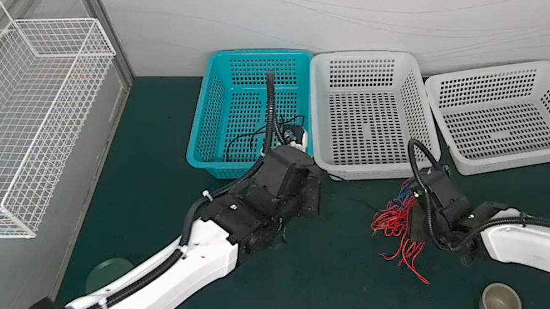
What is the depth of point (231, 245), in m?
0.54
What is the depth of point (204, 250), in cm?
53.2
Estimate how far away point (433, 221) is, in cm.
73.1
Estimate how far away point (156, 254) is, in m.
0.51
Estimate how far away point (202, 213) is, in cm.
57.1
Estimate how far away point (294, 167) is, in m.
0.61
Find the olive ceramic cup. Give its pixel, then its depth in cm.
(500, 304), 85.6 cm
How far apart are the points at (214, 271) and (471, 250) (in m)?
0.37
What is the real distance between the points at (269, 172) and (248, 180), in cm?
3.5
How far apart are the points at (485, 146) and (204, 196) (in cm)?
65.0
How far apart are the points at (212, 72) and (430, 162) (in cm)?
58.8
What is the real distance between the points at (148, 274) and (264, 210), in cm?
18.0
